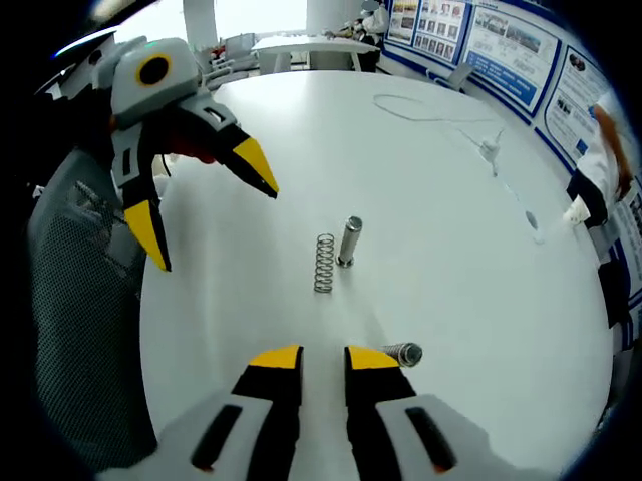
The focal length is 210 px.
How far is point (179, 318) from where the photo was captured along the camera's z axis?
0.517ft

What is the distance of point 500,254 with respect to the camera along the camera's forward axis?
0.207 meters

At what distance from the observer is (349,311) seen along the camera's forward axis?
0.565 feet

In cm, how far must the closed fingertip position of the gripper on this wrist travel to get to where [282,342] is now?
5.2

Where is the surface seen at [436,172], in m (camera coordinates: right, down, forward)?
(0.168, -0.111, 0.272)

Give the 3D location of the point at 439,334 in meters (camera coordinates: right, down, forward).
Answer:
(0.105, 0.080, 0.162)

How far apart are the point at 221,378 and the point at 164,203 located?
0.768ft

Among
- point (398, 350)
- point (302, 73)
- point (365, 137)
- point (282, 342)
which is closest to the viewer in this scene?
point (398, 350)

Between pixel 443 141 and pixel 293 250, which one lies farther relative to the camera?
pixel 443 141

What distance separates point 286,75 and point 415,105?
0.406 metres

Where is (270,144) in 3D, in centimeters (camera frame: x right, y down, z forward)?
(-8.2, -15.4, 28.4)

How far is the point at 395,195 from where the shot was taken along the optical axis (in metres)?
0.240

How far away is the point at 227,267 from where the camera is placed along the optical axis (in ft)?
0.612

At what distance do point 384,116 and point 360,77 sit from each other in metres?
0.318

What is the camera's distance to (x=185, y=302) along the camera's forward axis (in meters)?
0.166

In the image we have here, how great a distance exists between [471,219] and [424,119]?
0.285 meters

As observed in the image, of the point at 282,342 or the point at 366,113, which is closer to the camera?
the point at 282,342

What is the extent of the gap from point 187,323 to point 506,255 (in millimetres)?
379

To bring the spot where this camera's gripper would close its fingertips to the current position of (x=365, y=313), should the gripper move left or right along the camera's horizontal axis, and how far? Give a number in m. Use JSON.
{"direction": "right", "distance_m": 0.031}

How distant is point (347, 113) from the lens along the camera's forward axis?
34.6 centimetres

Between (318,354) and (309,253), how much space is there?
0.302 feet

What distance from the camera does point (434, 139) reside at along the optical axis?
0.325 m

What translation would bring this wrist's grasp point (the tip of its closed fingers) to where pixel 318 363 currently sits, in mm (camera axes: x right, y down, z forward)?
(-9, 30, 24)

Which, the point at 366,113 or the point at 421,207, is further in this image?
the point at 366,113

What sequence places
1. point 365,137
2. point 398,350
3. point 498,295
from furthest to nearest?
point 365,137 → point 498,295 → point 398,350

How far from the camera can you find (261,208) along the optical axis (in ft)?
0.728

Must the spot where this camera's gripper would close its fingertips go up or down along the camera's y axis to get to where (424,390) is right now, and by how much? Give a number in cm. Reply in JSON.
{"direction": "down", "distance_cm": 6.2}
